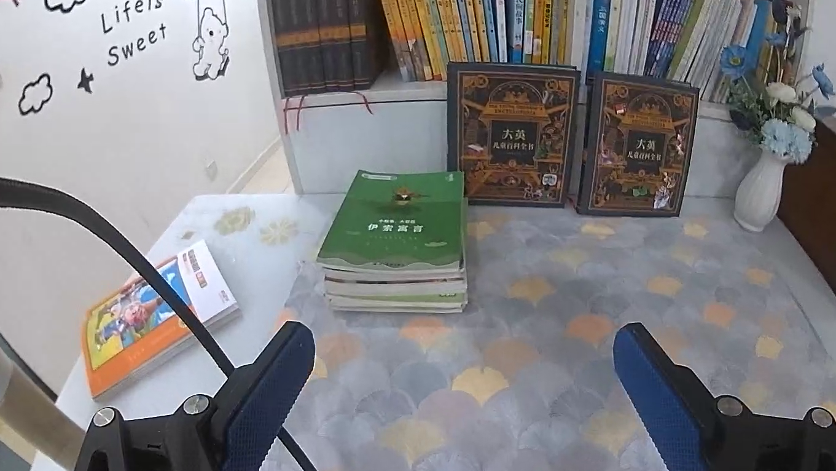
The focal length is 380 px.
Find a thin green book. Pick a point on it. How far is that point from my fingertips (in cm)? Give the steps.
Where the fingertips would meet: at (459, 317), depth ≈ 13.1 cm
Thin green book: at (394, 222), depth ≈ 47.5 cm
Forward = object depth - fingertip depth = 47.5 - 13.1 = 34.4 cm
Right of the fingertips ≈ -8.2 cm
Down from the fingertips ≈ -2.9 cm
Total distance = √(forward² + right² + down²) = √(34.4² + (-8.2)² + (-2.9)²) = 35.5 cm
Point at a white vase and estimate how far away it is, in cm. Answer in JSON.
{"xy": [759, 192], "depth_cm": 51.7}
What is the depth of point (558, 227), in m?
0.574
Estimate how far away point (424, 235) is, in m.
0.454
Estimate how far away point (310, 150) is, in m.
0.612
